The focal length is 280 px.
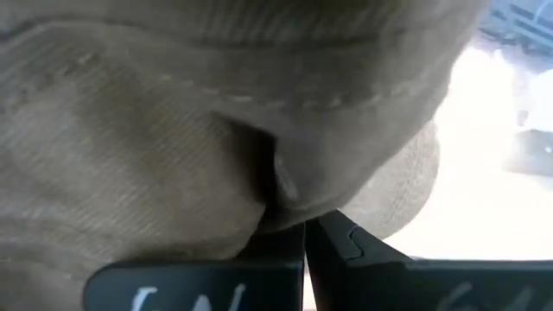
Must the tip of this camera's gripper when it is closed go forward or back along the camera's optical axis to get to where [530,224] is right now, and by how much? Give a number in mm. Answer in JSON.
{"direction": "forward", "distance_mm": 132}

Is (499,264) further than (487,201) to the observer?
No

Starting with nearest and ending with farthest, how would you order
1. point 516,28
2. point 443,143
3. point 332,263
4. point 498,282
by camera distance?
point 498,282 < point 332,263 < point 443,143 < point 516,28

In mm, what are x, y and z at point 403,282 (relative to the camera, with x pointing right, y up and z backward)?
(16, -16, -36)

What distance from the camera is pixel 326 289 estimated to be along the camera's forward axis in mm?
74

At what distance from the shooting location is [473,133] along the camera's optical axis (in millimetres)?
217

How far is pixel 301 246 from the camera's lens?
6.8 cm

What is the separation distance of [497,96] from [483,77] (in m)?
0.022

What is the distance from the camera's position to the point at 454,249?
210 mm

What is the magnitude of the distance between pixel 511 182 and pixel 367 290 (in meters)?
0.258

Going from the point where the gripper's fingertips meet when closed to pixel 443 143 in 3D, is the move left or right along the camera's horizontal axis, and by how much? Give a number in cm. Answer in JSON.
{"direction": "right", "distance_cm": 11.3}

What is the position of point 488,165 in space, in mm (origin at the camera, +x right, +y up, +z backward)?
(169, -6, -223)

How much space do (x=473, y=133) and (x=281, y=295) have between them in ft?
0.786

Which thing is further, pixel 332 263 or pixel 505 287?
pixel 332 263

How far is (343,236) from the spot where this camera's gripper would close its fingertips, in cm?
4.1

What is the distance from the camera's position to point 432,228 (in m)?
0.203

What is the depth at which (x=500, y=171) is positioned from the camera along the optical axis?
8.97 inches

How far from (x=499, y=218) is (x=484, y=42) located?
0.469 ft

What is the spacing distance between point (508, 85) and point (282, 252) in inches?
10.55

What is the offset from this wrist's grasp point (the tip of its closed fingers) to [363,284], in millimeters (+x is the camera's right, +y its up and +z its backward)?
(5, -4, 60)

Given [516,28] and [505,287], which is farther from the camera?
[516,28]

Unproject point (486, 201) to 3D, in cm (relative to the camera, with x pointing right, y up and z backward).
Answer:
(16.6, -3.5, -22.2)

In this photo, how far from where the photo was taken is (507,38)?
230 millimetres

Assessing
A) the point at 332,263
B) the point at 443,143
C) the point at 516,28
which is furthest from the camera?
the point at 516,28

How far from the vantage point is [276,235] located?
0.070 metres

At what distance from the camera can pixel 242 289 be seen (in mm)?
35

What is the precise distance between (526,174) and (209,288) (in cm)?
30.2
